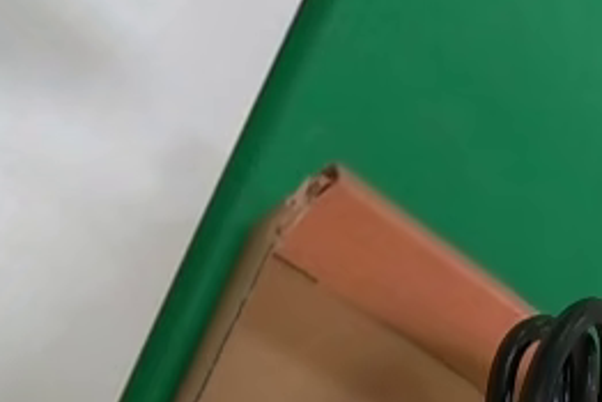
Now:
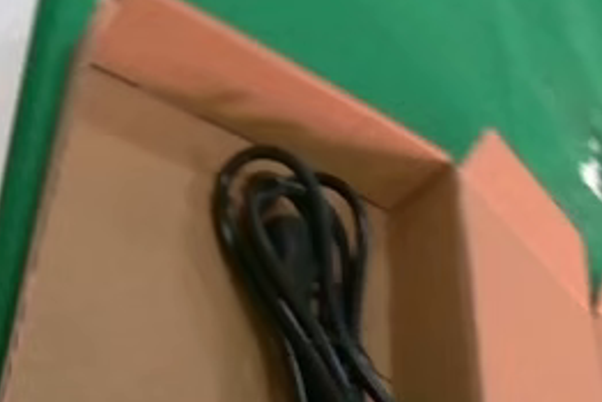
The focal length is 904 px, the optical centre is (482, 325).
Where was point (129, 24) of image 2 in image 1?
[321, 222]
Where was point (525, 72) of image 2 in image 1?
out of view
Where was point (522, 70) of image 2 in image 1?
out of view
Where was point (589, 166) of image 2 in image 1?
out of view
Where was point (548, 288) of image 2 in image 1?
out of view
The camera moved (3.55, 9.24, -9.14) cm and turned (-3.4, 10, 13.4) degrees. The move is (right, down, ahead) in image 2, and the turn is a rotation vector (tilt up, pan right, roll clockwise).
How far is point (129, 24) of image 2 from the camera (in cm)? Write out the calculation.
Match in image 1: (321, 222)
Lens distortion: small
Corrected for the turn = (321, 222) rotated by (3.4, -10, -13.4) degrees = (123, 223)
Parallax in y = 223 - 24 = 199 px
Pixels from centre = 223 - 325 = -102 px
Depth = (focal length * move down - pixels from centre * move ahead) / parallax = (904 * 9.24 - (-102) * (-9.14)) / 199 = (8352.96 - 932.28) / 199 = 7420.68 / 199 = 37.3 cm
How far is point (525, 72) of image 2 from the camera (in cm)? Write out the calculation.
Match in image 1: out of view, so can't triangulate
Depth: about 67.5 cm
